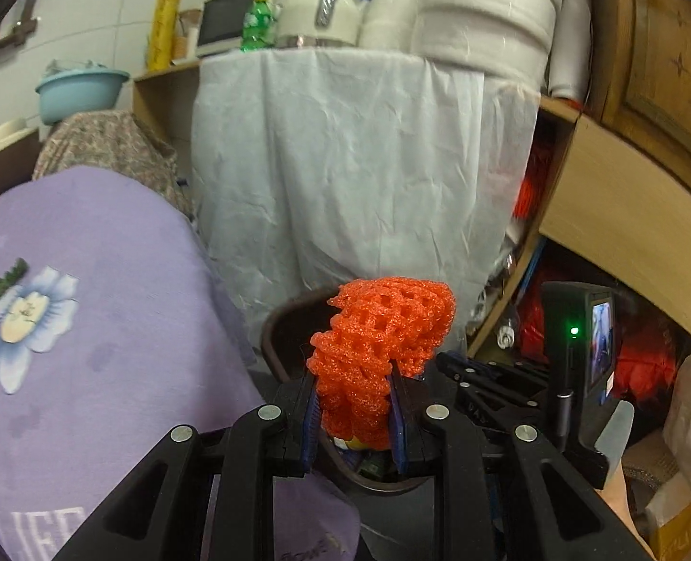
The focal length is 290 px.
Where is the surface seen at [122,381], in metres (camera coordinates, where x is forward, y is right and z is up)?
(0.123, -0.127, -0.057)

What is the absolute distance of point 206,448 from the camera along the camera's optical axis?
6.5 cm

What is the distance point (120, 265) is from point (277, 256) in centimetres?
45.9

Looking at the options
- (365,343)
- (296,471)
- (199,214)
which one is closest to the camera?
(296,471)

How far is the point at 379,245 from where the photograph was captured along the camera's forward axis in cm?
43.0

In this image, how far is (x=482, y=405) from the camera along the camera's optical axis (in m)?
0.13

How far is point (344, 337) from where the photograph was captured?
0.310 ft

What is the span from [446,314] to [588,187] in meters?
0.35

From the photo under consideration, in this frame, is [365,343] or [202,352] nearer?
[365,343]

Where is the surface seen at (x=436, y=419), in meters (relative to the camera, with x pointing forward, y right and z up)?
(0.070, 0.024, -0.038)

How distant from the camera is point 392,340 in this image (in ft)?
0.31

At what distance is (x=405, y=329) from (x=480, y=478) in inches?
2.24

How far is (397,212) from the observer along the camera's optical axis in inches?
15.98

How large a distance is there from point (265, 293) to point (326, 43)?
0.58 m

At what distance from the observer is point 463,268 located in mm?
397

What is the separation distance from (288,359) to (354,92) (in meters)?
0.45

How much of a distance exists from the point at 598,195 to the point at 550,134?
0.583 feet

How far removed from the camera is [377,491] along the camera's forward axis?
0.24 metres

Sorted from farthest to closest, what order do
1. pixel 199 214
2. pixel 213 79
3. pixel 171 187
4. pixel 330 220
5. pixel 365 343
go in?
pixel 171 187 → pixel 199 214 → pixel 213 79 → pixel 330 220 → pixel 365 343

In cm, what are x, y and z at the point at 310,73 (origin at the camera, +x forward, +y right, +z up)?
(41.5, -6.4, 35.8)

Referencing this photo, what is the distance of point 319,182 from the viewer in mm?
459

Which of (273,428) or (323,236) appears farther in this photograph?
(323,236)
